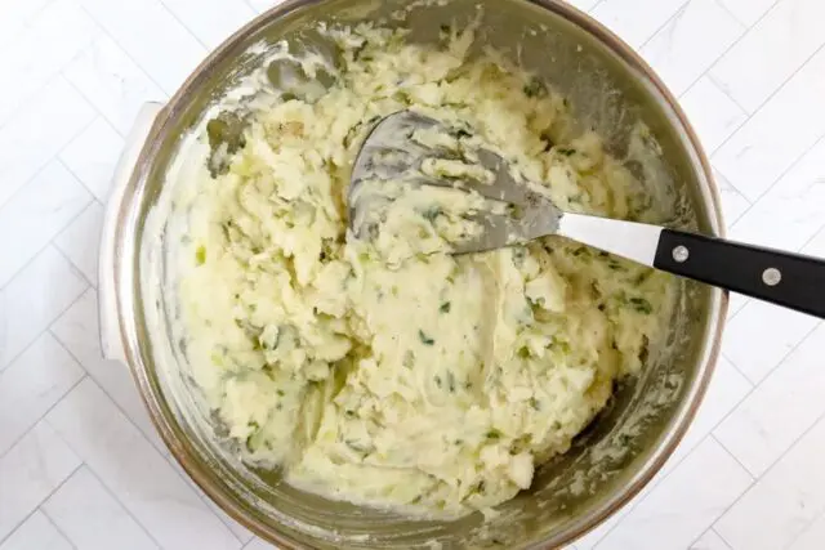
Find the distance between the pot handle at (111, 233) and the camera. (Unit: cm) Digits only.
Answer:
55.1
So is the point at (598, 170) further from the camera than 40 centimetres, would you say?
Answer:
Yes.
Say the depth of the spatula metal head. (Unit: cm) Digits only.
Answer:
59.2
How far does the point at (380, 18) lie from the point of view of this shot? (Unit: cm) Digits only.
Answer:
58.7
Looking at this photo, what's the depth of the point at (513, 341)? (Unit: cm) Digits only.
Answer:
58.8
